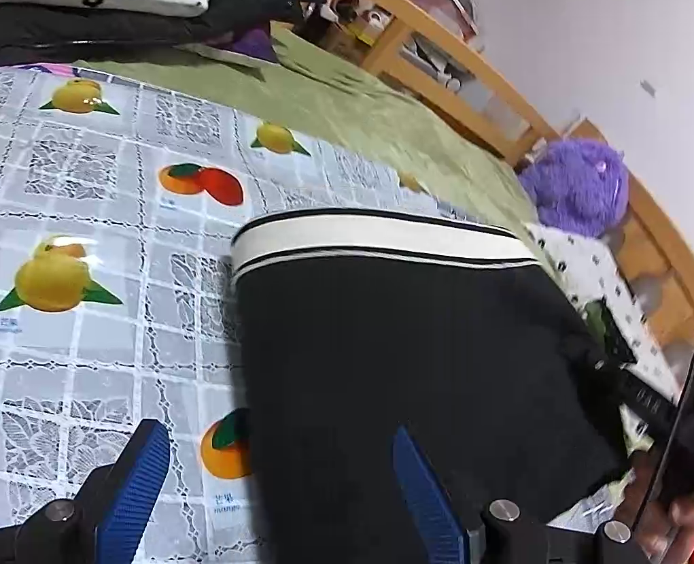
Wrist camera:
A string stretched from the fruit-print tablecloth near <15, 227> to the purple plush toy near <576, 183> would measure 142.6 centimetres.
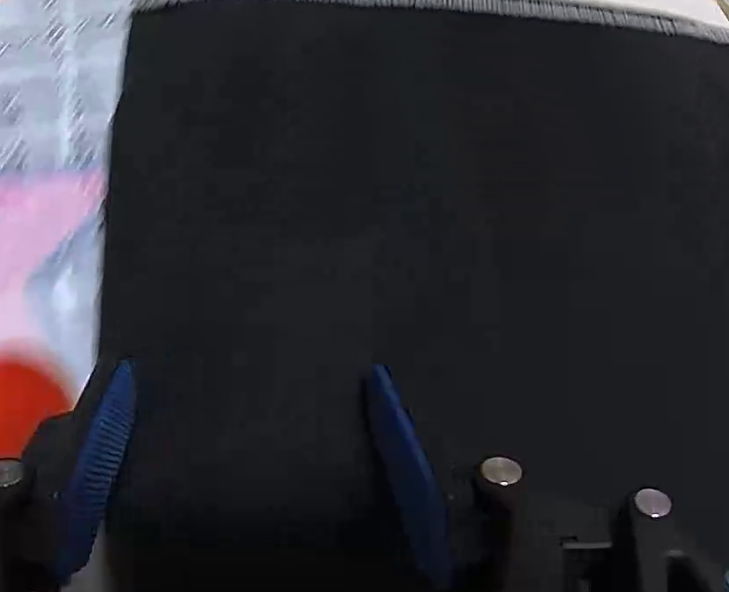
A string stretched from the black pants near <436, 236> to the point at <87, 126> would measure 13.8 centimetres.
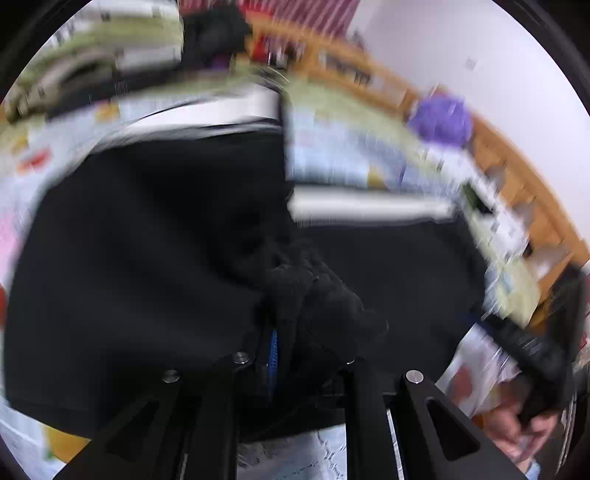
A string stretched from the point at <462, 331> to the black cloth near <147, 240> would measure 37.4 centimetres.
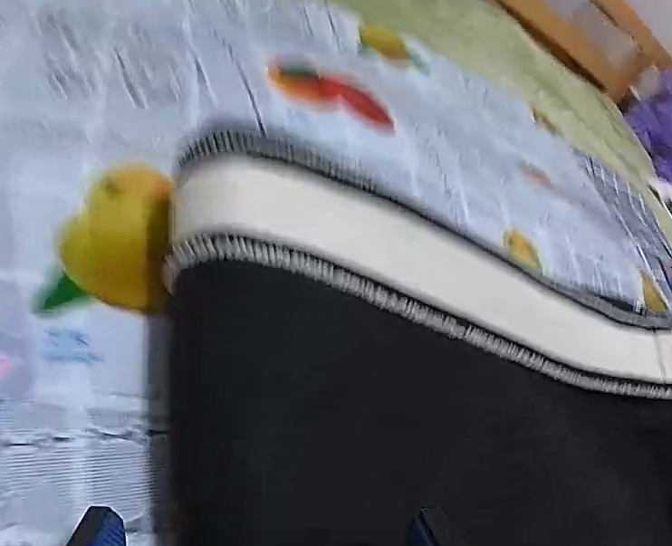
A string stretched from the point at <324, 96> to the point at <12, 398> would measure 23.8 centimetres.
